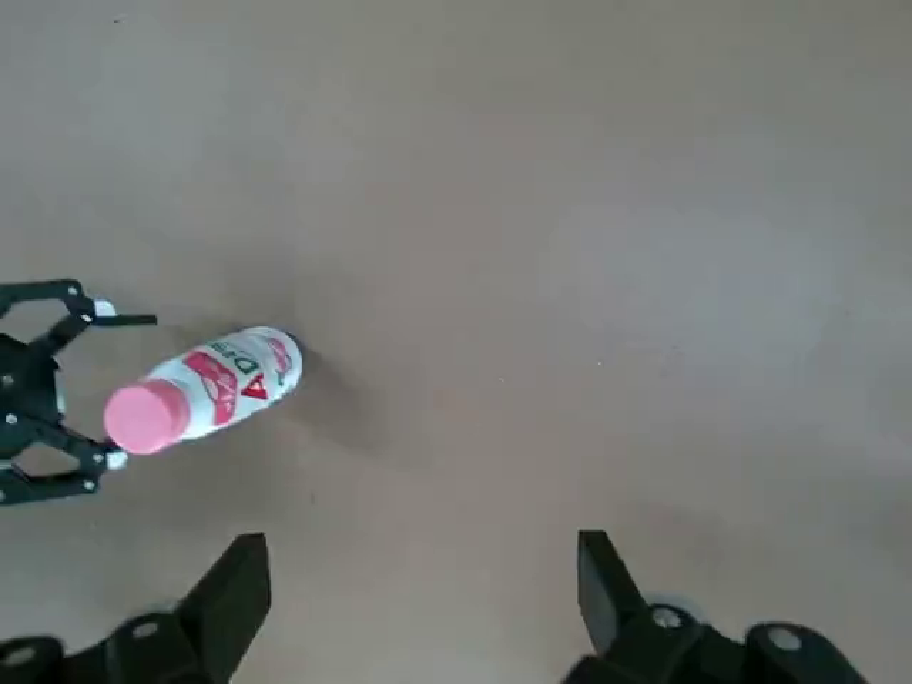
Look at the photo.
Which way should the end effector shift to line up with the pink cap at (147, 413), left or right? Left
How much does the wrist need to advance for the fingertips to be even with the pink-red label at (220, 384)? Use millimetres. Approx. 189 mm
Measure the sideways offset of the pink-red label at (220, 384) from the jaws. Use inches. Left 5.5 in
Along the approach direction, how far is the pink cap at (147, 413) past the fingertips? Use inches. Approx. 5.7 in
